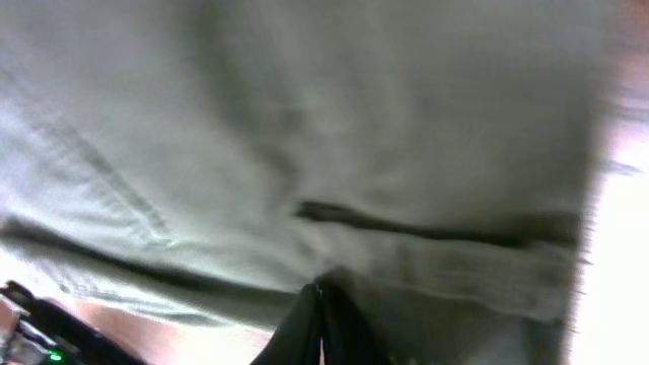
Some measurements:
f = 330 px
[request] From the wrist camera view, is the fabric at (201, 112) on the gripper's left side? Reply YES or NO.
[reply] YES
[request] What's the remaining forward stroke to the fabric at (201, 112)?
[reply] 3.1 centimetres
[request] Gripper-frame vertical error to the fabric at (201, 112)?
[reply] up: 4.8 centimetres
